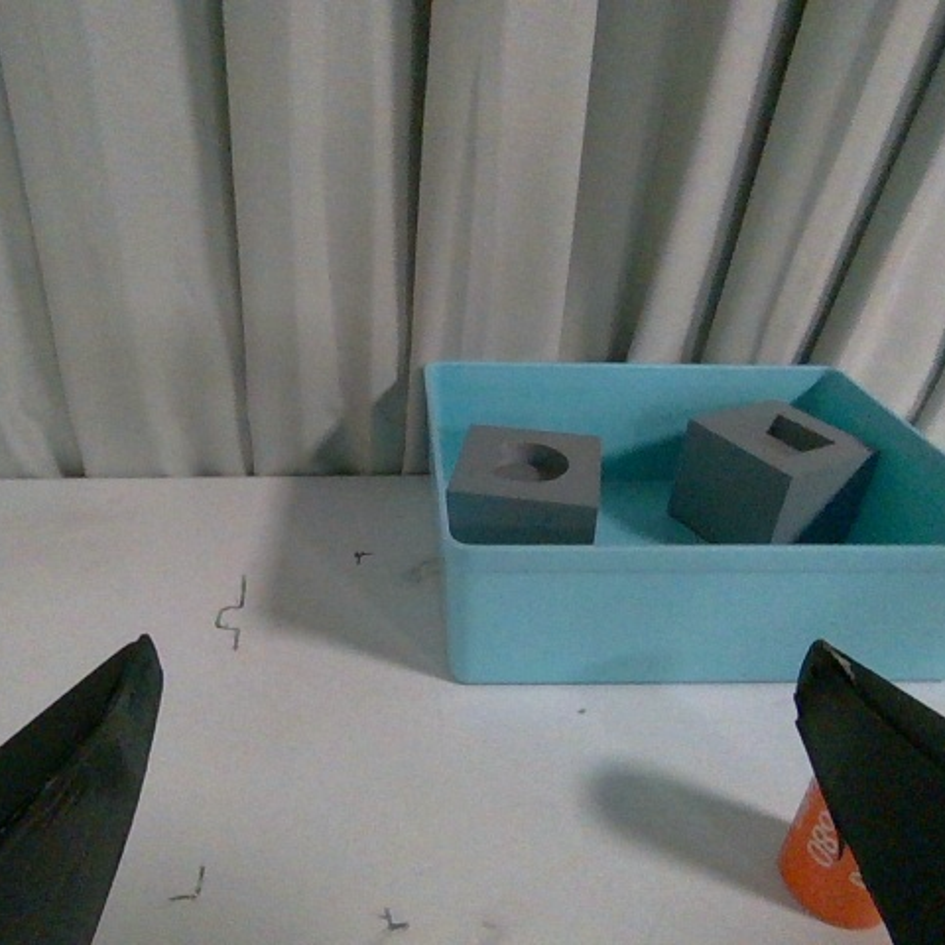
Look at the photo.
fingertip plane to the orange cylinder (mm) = 123
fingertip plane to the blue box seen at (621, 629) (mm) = 245
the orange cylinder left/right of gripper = right
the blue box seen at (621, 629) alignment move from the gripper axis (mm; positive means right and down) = (113, 205)
